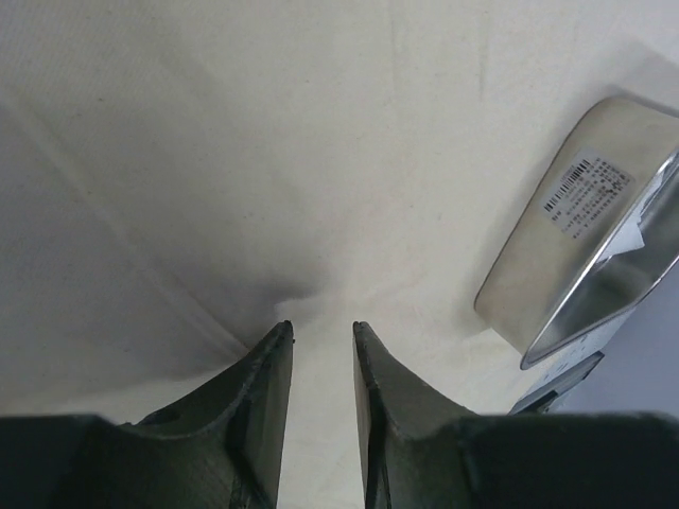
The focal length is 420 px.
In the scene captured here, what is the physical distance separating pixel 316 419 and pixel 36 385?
5.65 inches

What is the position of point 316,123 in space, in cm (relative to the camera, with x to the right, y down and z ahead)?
(-0.8, -3.7, 11.5)

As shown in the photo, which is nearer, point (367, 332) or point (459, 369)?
point (367, 332)

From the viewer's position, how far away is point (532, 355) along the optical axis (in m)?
0.241

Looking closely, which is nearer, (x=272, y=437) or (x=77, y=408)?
(x=272, y=437)

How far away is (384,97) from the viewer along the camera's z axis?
12.3 centimetres

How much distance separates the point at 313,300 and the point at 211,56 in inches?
3.70

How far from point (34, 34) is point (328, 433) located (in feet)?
0.761

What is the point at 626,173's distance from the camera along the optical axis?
176 millimetres

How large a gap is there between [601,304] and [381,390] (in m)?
0.328

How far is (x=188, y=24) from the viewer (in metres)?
0.083

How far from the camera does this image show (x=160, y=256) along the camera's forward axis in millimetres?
110

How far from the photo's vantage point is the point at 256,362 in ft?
0.335

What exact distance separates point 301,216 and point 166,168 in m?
0.045

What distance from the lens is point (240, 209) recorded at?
0.383 feet

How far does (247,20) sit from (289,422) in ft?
0.593

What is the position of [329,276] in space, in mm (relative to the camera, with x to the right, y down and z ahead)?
(-6, 7, 156)

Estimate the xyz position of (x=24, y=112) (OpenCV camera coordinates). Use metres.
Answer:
(-0.060, -0.027, 0.076)

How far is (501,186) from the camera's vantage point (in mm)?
191

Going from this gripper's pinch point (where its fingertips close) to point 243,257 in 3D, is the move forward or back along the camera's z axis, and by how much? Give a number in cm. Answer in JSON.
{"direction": "back", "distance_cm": 2.1}

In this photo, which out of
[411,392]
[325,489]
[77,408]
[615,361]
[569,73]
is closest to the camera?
[411,392]

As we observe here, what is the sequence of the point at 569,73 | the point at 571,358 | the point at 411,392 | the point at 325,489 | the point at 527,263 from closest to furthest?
1. the point at 411,392
2. the point at 569,73
3. the point at 527,263
4. the point at 325,489
5. the point at 571,358

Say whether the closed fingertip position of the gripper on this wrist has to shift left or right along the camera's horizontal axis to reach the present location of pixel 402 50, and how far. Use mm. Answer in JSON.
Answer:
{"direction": "right", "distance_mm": 24}

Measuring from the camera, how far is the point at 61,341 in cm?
10.8

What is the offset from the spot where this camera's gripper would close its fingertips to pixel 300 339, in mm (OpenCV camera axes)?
(-10, 9, 21)

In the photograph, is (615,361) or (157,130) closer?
(157,130)

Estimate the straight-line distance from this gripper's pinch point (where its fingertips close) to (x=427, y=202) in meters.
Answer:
0.064
